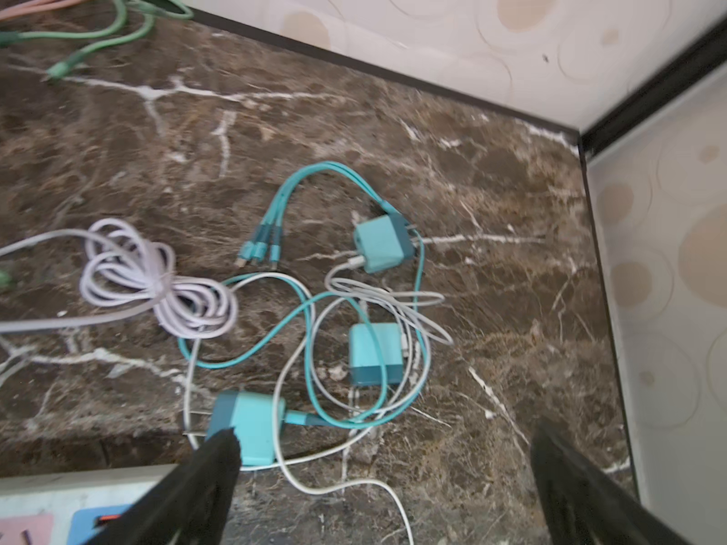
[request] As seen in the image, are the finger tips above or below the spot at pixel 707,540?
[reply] above
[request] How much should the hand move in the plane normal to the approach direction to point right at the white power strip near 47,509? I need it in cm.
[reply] 18.3 cm left; 9.4 cm down
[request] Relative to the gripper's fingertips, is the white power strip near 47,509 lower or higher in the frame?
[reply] lower
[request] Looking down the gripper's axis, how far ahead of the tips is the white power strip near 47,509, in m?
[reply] 0.030 m
